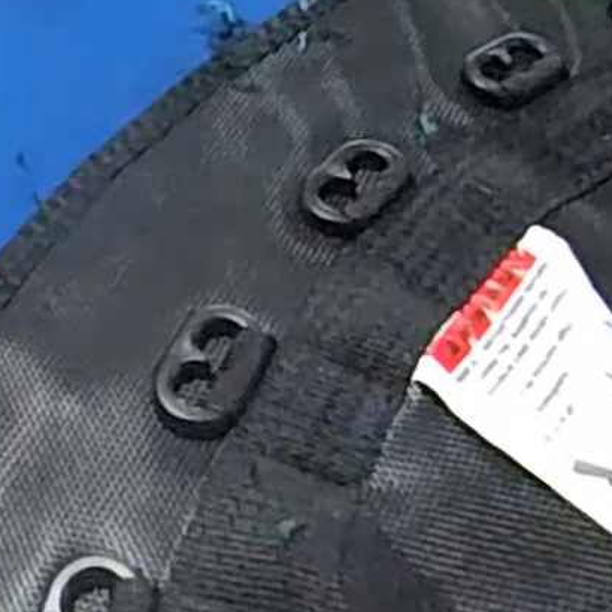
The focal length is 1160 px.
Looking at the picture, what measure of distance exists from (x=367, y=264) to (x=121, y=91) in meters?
0.109

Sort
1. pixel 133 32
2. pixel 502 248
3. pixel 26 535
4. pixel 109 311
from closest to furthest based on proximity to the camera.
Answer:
pixel 26 535
pixel 109 311
pixel 502 248
pixel 133 32

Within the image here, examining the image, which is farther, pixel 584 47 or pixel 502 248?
pixel 584 47

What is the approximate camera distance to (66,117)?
38.0 centimetres

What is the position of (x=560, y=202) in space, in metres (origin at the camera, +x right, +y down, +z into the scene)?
(0.082, -0.034, 0.385)

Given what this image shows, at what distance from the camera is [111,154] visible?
37.5 centimetres

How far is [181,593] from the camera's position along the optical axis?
288mm

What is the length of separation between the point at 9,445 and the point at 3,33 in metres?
0.167

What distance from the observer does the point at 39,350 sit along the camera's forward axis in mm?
325

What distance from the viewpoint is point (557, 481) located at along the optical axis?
0.325m

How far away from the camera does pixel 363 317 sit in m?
0.344

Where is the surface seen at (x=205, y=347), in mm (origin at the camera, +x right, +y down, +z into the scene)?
(-29, 12, 329)

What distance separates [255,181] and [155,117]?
0.046 meters

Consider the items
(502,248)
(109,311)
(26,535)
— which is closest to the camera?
(26,535)

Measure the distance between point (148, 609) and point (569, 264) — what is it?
0.558 feet

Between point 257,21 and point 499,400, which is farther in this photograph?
point 257,21

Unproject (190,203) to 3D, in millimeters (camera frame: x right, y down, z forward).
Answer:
(-37, -32, 365)

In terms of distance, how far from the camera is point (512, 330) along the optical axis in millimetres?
355

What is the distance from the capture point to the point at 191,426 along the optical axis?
1.037ft

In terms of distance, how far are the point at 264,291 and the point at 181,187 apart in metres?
0.050

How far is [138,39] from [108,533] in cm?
19.0

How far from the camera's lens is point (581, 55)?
1.413 feet

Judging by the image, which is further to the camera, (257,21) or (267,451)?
(257,21)
